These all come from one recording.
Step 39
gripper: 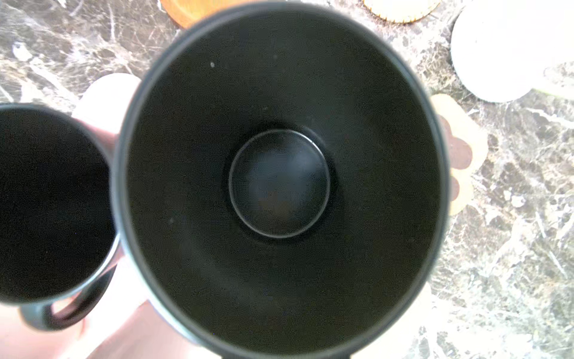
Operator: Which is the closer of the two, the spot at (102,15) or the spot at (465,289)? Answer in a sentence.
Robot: Between the spot at (465,289) and the spot at (102,15), the nearer to the camera turns out to be the spot at (102,15).
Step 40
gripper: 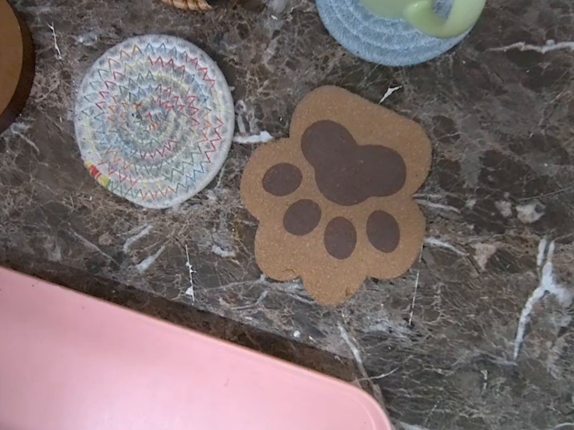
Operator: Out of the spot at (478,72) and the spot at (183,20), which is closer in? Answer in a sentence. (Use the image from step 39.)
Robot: From the camera's viewpoint, the closer of the spot at (478,72) and the spot at (183,20) is the spot at (183,20).
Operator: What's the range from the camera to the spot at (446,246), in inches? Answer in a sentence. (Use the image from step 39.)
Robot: The spot at (446,246) appears at a camera distance of 9 in.
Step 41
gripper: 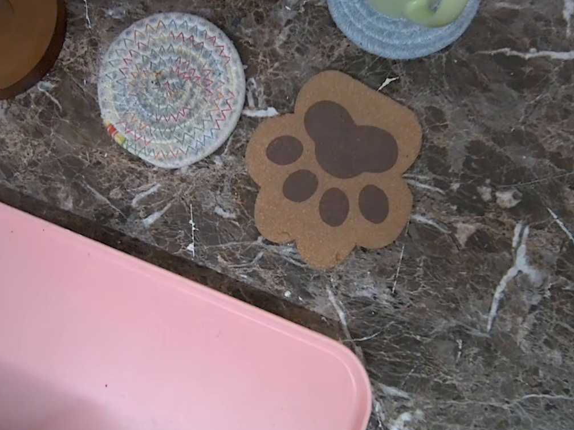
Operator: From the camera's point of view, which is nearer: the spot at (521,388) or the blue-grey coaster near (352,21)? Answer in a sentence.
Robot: Comparing how far the spot at (521,388) and the blue-grey coaster near (352,21) are from the camera, the nearer is the spot at (521,388).
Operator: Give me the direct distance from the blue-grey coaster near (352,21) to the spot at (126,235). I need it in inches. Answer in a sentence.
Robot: Measured in 3D, the distance from the blue-grey coaster near (352,21) to the spot at (126,235) is 8 in.
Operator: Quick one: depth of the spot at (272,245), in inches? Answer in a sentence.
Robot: Measured from the camera, the spot at (272,245) is 10 in away.
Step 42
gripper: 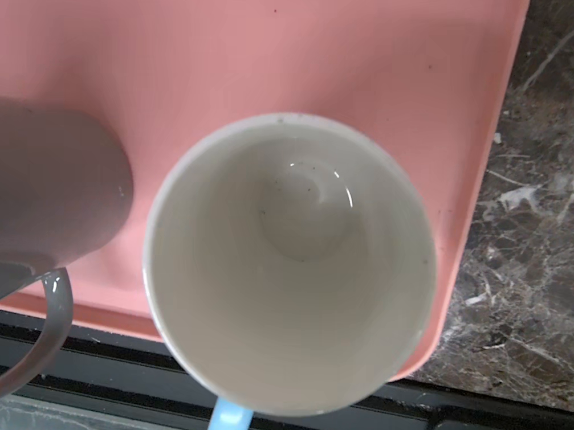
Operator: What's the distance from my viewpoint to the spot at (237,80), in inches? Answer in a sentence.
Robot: From where the picture was taken, the spot at (237,80) is about 8 in away.
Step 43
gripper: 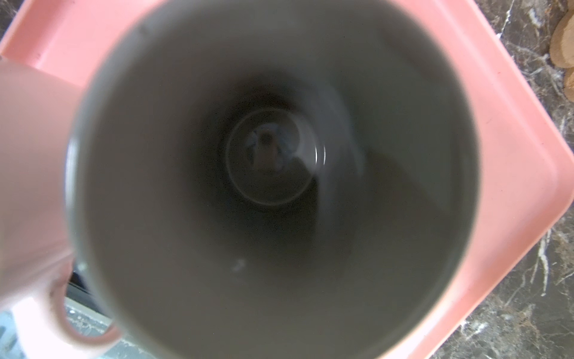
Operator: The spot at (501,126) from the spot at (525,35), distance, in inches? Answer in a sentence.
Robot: In the real scene, the spot at (501,126) and the spot at (525,35) are separated by 3 in, point to point.
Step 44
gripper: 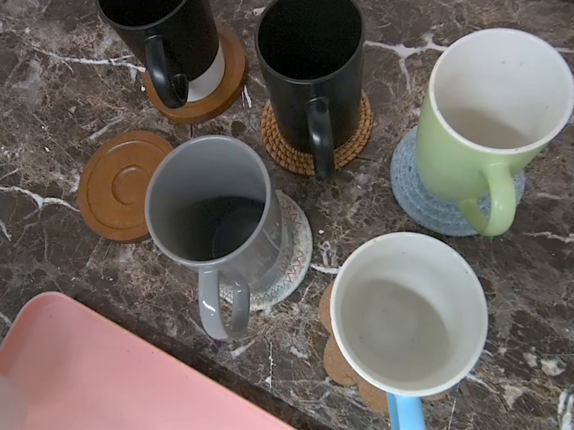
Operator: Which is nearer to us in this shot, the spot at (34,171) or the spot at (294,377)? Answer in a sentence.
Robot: Of the spot at (294,377) and the spot at (34,171), the one nearer the lens is the spot at (294,377).
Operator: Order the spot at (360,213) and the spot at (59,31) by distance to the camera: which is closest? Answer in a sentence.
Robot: Out of the spot at (360,213) and the spot at (59,31), closest to the camera is the spot at (360,213).
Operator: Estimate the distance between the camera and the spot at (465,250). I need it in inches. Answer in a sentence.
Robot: The spot at (465,250) is at a depth of 13 in.
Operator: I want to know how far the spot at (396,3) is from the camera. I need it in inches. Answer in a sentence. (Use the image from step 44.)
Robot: The spot at (396,3) lies at roughly 16 in from the camera.
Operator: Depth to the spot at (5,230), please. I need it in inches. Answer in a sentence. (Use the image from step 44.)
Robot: The image puts the spot at (5,230) at a depth of 16 in.
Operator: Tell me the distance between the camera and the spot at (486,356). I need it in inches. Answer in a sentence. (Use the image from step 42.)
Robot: The scene depth at the spot at (486,356) is 8 in.
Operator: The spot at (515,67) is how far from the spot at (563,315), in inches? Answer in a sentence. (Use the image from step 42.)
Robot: The direct distance between the spot at (563,315) and the spot at (515,67) works out to 5 in.
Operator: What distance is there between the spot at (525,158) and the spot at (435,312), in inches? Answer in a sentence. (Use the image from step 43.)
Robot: A straight line from the spot at (525,158) to the spot at (435,312) would be 6 in long.
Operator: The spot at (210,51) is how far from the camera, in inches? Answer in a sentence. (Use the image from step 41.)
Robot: The range from the camera to the spot at (210,51) is 11 in.
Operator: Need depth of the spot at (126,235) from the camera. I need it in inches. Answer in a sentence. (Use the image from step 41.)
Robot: The spot at (126,235) appears at a camera distance of 11 in.
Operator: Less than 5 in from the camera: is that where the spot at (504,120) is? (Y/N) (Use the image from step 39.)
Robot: N
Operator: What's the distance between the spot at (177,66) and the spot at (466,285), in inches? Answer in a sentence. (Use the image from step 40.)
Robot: Going straight from the spot at (177,66) to the spot at (466,285) covers 9 in.
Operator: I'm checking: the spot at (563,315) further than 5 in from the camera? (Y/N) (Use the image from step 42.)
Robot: Y
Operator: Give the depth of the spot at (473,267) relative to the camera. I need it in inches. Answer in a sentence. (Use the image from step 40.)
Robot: From the lens, the spot at (473,267) is about 9 in away.
